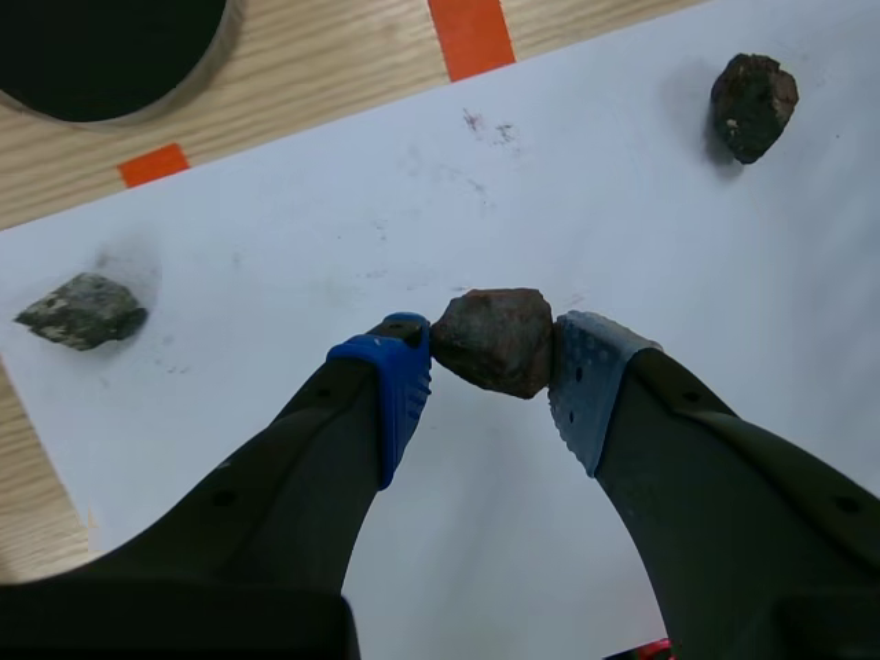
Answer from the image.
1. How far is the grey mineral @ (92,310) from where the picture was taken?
5.9 in
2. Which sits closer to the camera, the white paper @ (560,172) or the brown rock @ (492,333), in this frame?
the brown rock
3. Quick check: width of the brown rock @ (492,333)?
1.2 in
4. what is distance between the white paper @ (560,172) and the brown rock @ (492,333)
2.6 in
